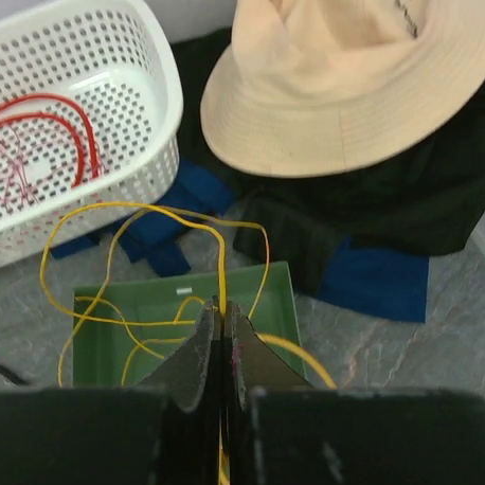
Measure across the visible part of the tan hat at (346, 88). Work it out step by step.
Real size ≈ 24.4 cm
Edge pixels: (205, 88), (478, 88)
Apparent size = 478 - 205 = 273 px
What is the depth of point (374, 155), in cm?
35.2
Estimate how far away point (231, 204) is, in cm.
40.4
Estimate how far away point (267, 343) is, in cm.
35.9
